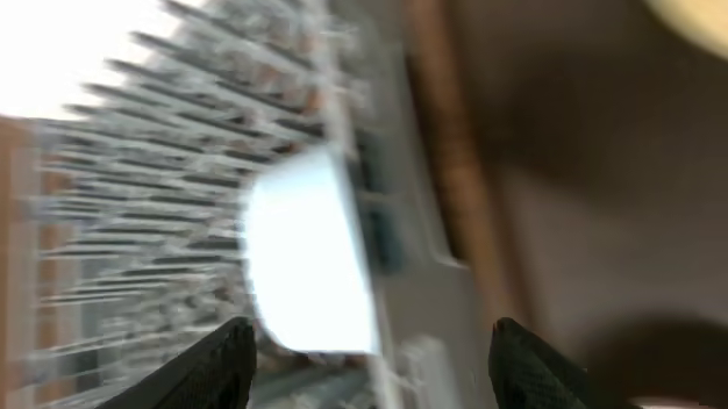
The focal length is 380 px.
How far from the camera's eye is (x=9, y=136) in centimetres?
59.8

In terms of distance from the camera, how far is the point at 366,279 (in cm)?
15.8

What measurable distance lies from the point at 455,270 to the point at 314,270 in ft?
0.322

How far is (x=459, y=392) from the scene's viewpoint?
18.6 centimetres

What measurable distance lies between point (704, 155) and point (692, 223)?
0.033 m

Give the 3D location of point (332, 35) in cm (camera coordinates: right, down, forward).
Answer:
(-1.7, -9.2, 20.6)

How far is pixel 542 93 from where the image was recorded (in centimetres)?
21.7

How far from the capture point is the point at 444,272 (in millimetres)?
210

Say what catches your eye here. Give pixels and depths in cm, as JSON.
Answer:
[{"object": "pale bowl", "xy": [306, 258], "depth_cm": 15.7}]

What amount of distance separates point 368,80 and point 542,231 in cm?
13.1

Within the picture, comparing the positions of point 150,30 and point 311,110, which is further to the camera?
point 150,30

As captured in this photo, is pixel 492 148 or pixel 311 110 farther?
pixel 311 110

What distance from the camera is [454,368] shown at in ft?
0.615

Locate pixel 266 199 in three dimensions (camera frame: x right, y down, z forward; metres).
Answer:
(-0.044, -0.002, 0.171)

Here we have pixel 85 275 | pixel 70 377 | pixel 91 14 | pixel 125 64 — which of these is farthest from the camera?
pixel 85 275

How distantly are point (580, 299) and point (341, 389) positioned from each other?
168mm

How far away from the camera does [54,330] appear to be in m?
0.444

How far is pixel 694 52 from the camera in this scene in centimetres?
17.9
